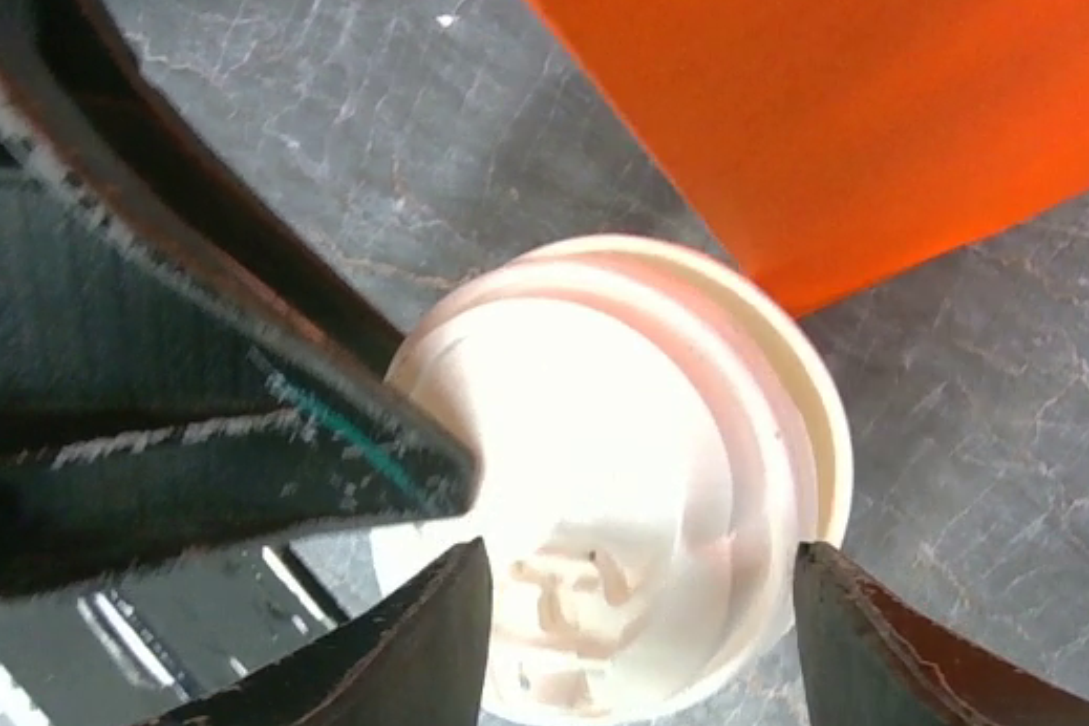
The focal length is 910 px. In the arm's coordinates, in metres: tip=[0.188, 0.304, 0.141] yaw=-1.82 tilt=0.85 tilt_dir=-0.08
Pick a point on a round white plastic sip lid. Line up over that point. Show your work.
Round white plastic sip lid: pixel (626, 382)
Going straight down, the gripper lands at: (647, 554)
Error right in the image ≈ -0.002 m
Error up in the image ≈ 0.029 m
Image right, in the arm's axes = (cos(yaw), sin(yaw)) = (cos(-1.82), sin(-1.82)) = (-0.247, -0.969)
Image up, in the arm's axes = (-sin(yaw), cos(yaw)) = (0.969, -0.247)
Move = error right × image right + error up × image up = -0.002 × (-0.247, -0.969) + 0.029 × (0.969, -0.247) = (0.029, -0.005) m
New position = tip + move = (0.188, 0.304) + (0.029, -0.005) = (0.217, 0.299) m
Length of the move = √(0.029² + (-0.005)²) = 0.029 m
Lined up to begin with (within 0.02 m)? 0.029 ≥ 0.02, so no
